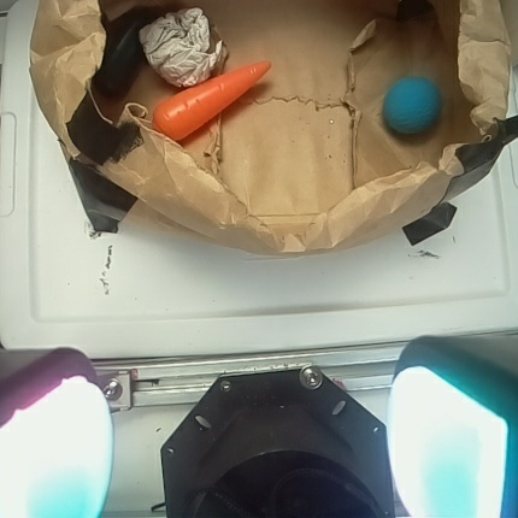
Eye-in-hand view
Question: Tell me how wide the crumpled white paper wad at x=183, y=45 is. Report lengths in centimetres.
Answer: 5.2 centimetres or so.

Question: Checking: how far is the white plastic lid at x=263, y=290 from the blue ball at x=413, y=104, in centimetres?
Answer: ~17.0 centimetres

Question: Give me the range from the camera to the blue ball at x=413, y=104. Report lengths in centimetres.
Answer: I'd say 27.2 centimetres.

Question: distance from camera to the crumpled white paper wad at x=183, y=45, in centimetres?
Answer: Looks like 28.0 centimetres.

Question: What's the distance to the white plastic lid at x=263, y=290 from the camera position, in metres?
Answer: Maybe 0.294 metres.

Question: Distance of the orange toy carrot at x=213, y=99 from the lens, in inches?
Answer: The depth is 11.3 inches.

